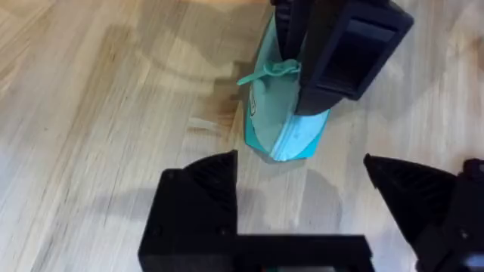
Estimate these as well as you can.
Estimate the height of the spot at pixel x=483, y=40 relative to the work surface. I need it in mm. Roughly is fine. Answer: 0 millimeters
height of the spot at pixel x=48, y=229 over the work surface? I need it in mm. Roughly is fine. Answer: 0 millimeters
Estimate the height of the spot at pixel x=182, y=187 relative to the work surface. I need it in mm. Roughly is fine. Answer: 180 millimeters
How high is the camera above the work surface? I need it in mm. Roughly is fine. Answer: 293 millimeters
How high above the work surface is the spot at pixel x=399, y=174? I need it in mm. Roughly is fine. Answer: 164 millimeters
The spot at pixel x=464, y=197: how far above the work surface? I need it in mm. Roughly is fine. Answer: 192 millimeters
